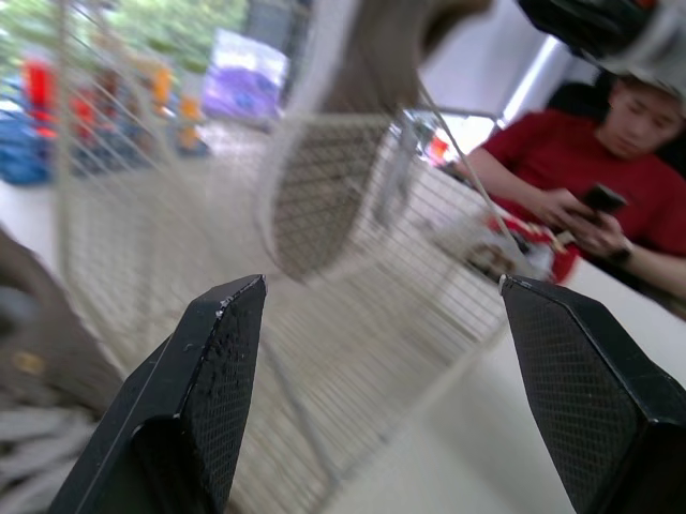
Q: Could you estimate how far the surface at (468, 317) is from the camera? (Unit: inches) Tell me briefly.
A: Around 17.2in.
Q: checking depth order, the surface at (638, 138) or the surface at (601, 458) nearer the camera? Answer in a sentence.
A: That would be the surface at (601, 458).
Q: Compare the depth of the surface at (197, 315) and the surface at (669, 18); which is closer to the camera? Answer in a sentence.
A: The surface at (197, 315) is closer.
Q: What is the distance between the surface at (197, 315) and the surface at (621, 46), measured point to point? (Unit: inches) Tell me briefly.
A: Straight line: 13.8in.
